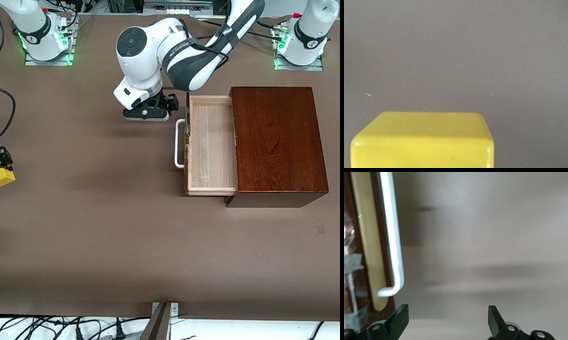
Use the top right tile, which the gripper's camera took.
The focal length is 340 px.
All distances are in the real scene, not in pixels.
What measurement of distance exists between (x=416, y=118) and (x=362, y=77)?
0.250m

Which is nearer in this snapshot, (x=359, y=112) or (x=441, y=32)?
(x=441, y=32)

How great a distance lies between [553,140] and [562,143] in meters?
0.010

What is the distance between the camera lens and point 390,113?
16.5 cm

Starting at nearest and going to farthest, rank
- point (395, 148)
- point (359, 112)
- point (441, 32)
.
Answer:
point (395, 148) → point (441, 32) → point (359, 112)

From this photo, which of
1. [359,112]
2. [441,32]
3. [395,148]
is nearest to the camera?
[395,148]

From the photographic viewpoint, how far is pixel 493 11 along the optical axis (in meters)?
0.361

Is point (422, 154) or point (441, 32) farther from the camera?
point (441, 32)

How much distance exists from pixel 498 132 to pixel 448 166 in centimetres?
28.2

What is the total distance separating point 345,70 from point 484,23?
0.166 m

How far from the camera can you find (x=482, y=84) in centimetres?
38.0

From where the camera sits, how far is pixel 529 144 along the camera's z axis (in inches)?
15.50

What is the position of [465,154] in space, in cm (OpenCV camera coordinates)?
(0.3, 2.4, 11.7)

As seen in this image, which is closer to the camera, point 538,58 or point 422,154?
point 422,154

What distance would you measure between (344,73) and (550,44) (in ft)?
0.765

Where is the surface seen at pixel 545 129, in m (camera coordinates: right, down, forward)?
(0.102, 0.051, 0.388)

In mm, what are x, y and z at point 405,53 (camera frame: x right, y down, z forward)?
(-56, -34, 376)

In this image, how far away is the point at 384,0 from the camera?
1.194 ft

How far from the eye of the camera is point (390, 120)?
148 millimetres

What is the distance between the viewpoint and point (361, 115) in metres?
0.396

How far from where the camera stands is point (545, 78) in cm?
37.5

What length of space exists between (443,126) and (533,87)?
26.0 centimetres

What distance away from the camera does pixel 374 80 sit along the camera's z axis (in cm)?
38.5
